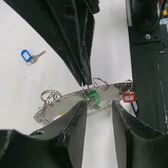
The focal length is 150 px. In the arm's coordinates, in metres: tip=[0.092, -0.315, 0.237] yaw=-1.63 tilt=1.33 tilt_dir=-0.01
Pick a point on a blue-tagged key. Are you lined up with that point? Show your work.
Blue-tagged key: pixel (29, 57)
Going straight down, the gripper lands at: (118, 133)
Error right in the picture: about -0.247 m
Error up in the picture: about 0.214 m
Picture right, in the arm's axes = (cos(yaw), sin(yaw)) = (cos(-1.63), sin(-1.63)) = (-0.059, -0.998)
Picture up, in the arm's axes = (-sin(yaw), cos(yaw)) = (0.998, -0.059)
Move = error right * picture right + error up * picture up = -0.247 * (-0.059, -0.998) + 0.214 * (0.998, -0.059) = (0.228, 0.234) m
New position = tip + move = (0.092, -0.315) + (0.228, 0.234) = (0.320, -0.081) m
Length of the move = sqrt(0.228^2 + 0.234^2) = 0.327 m
Lined up (within 0.02 m)? 0.327 >= 0.02, so no
